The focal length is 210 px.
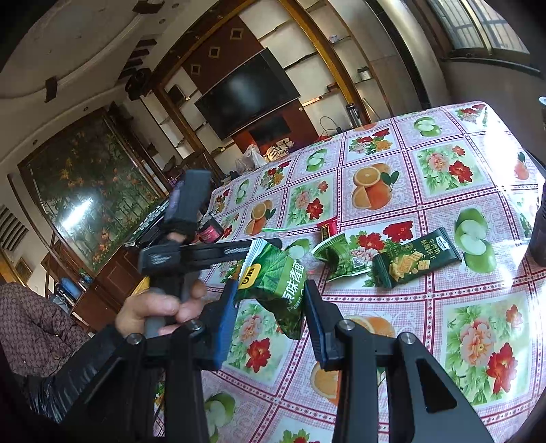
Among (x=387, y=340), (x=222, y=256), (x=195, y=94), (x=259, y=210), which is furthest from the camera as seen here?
(x=195, y=94)

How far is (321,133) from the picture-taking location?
214.3 cm

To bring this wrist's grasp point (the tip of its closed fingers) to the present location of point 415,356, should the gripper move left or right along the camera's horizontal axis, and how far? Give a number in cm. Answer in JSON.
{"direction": "right", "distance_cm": 5.2}

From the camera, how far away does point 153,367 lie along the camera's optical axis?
60 millimetres

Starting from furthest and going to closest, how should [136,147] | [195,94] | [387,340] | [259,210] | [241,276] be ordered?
[136,147] → [195,94] → [259,210] → [241,276] → [387,340]

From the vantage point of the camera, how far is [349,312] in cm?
18.8

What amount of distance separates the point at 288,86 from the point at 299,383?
7.637 ft

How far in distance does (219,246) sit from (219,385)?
0.534 feet

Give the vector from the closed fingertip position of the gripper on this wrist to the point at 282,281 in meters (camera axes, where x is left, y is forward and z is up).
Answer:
(-0.005, -0.020, 0.010)

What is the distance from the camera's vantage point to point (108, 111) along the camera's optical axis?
7.824ft

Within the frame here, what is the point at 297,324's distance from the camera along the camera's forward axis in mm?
112

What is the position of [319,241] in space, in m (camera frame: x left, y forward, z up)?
(-0.069, 0.292, -0.015)

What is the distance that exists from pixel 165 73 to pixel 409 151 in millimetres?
3193

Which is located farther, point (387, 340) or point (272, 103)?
point (272, 103)

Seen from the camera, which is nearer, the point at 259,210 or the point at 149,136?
the point at 259,210

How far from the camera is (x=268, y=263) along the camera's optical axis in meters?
0.117

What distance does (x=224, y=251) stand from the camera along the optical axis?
18.8 centimetres

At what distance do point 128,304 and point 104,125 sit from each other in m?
3.857

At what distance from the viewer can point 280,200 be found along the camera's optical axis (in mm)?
423

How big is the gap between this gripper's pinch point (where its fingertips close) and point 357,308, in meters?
0.109

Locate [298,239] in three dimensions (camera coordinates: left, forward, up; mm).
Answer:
(-43, 325, -14)

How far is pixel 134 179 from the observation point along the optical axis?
2.790 metres

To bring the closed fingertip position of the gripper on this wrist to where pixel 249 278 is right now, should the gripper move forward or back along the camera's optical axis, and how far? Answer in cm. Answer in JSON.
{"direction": "back", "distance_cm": 1.8}

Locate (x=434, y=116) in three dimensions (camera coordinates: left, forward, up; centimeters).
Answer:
(-31.3, 26.6, 21.9)

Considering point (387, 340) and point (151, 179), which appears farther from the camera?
point (151, 179)

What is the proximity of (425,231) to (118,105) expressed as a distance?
4.315 metres

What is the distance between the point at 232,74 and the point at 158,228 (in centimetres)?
183.2
